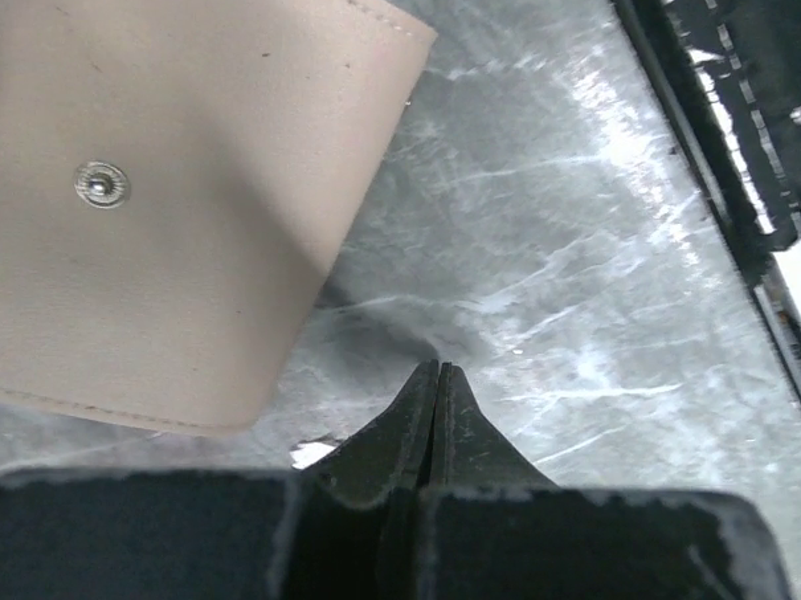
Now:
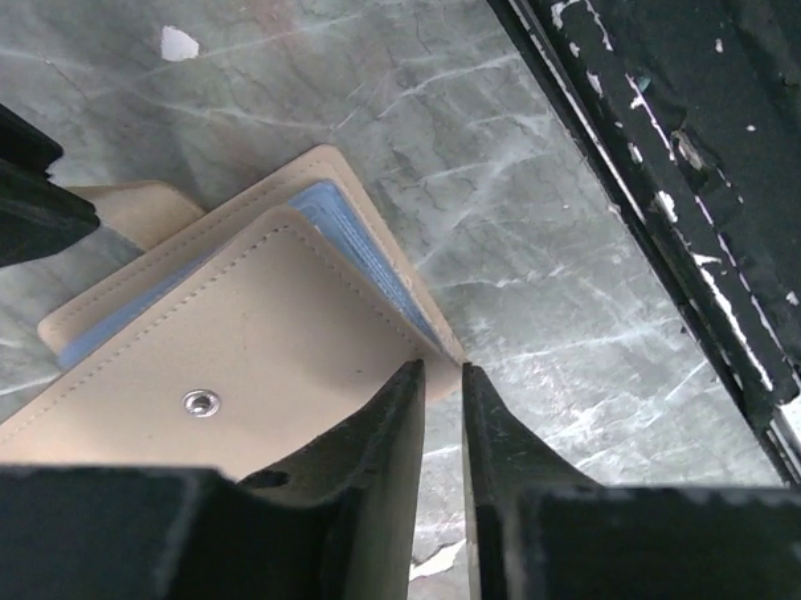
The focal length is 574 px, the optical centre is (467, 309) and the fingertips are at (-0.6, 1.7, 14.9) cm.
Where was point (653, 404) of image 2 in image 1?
[634, 247]
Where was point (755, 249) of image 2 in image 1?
[762, 47]
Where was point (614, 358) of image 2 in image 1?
[590, 184]
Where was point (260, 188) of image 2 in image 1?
out of view
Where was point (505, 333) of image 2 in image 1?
[457, 143]
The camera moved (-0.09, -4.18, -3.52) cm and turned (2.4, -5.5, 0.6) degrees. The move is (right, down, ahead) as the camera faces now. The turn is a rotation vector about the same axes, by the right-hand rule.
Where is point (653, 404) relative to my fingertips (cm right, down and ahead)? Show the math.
In image 1: (634, 247)
Lens distortion: small
With the camera's turn undone = (634, 247) rotated by (-2.4, 5.5, -0.6) degrees = (694, 267)
Parallax in y = 267 - 404 = -137 px
Pixels from centre = 267 - 309 = -42 px
Depth = (focal length * move down - pixels from centre * move ahead) / parallax = (574 * (-4.18) - (-42) * (-3.52)) / (-137) = (-2399.32 - 147.84) / (-137) = -2547.16 / (-137) = 18.6 cm
Right of the camera = (x - centre x) * depth / focal length = (653 - 467) * 18.6 / 574 = 6.0 cm
Down from the camera = (y - centre y) * depth / focal length = (404 - 309) * 18.6 / 574 = 3.1 cm
From the fingertips = (right, down, depth) - fingertips = (6.0, 3.1, 18.6) - (-0.6, 1.7, 14.9) = (6.6, 1.4, 3.7) cm
Would closing now pinch that exact spot? no
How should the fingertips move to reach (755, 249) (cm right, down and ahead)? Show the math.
In image 1: (762, 47)
Lens distortion: small
With the camera's turn undone = (762, 47) rotated by (-2.4, 5.5, -0.6) degrees = (826, 58)
Parallax in y = 58 - 249 = -191 px
Pixels from centre = 58 - 309 = -251 px
Depth = (focal length * move down - pixels from centre * move ahead) / parallax = (574 * (-4.18) - (-251) * (-3.52)) / (-191) = (-2399.32 - 883.52) / (-191) = -3282.84 / (-191) = 17.2 cm
Right of the camera = (x - centre x) * depth / focal length = (755 - 467) * 17.2 / 574 = 8.6 cm
Down from the camera = (y - centre y) * depth / focal length = (249 - 309) * 17.2 / 574 = -1.8 cm
From the fingertips = (right, down, depth) - fingertips = (8.6, -1.8, 17.2) - (-0.6, 1.7, 14.9) = (9.2, -3.5, 2.3) cm
Would closing now pinch that exact spot? no
